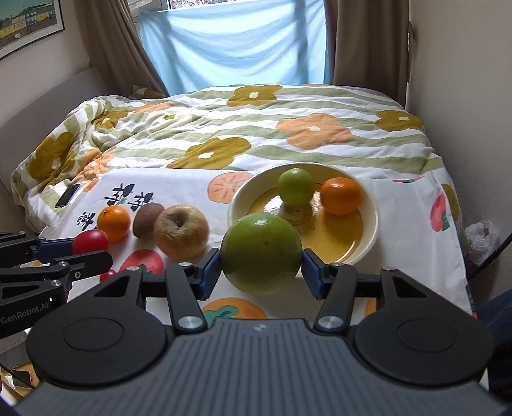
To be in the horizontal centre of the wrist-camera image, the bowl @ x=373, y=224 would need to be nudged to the left.
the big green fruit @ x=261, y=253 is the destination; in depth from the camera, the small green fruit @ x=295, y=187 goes closer
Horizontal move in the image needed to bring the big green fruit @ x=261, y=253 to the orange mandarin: right.
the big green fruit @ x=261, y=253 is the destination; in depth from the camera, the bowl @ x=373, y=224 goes closer
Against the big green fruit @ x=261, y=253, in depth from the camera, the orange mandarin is farther.
